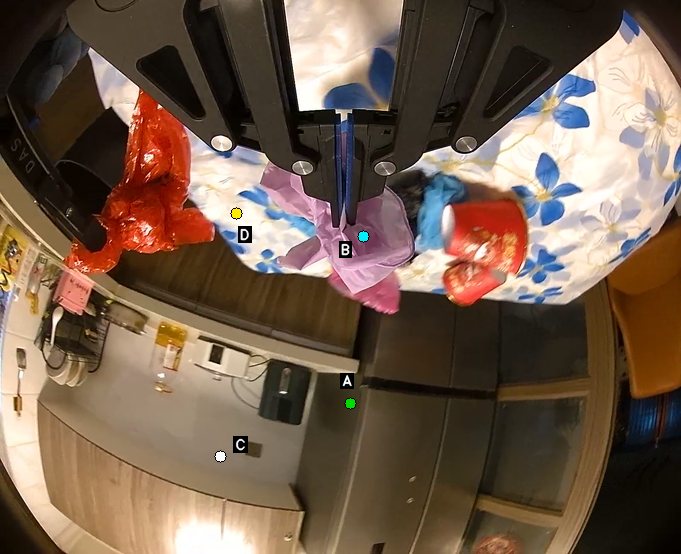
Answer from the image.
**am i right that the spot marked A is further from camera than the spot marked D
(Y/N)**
Y

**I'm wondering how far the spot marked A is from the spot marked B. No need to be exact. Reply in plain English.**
roughly 92 cm

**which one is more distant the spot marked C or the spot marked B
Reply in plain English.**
The spot marked C, by depth.

